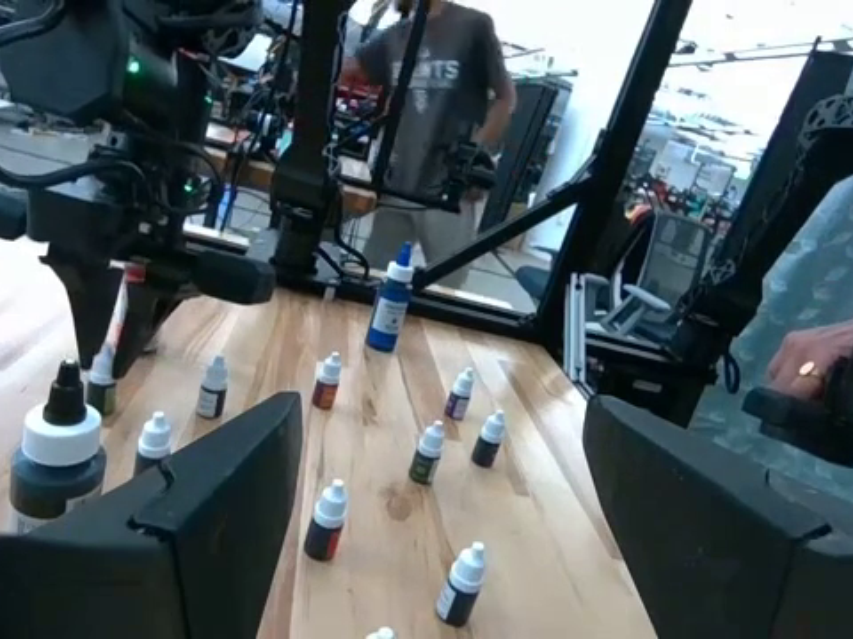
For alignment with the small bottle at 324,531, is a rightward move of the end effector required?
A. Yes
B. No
B.
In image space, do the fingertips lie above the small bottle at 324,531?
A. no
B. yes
B.
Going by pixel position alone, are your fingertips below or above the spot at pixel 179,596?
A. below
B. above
B.
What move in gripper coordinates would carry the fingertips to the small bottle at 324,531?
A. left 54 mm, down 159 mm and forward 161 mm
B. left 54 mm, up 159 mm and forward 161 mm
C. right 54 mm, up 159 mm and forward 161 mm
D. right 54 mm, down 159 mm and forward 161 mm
A.
